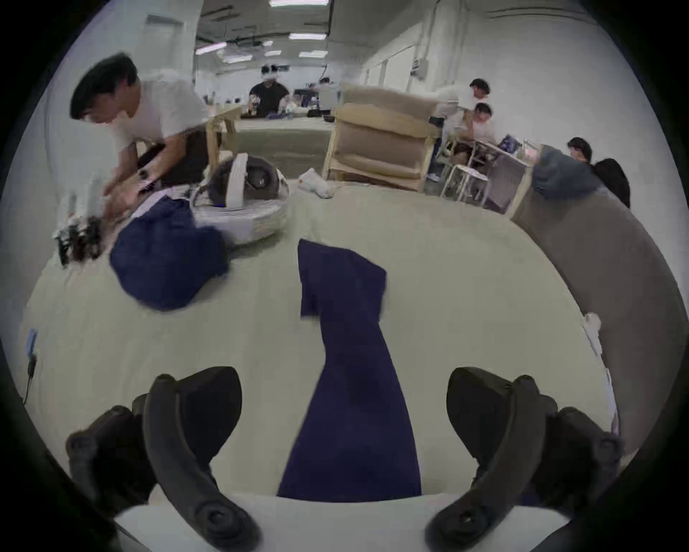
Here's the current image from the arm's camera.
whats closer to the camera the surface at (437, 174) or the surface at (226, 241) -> It's the surface at (226, 241).
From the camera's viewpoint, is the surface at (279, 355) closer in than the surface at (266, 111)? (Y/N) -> Y.
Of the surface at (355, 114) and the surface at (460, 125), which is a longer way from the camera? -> I think the surface at (460, 125).
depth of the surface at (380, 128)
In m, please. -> Looks like 0.674 metres.
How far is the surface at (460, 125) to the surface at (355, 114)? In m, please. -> Around 2.005 metres, point to point.
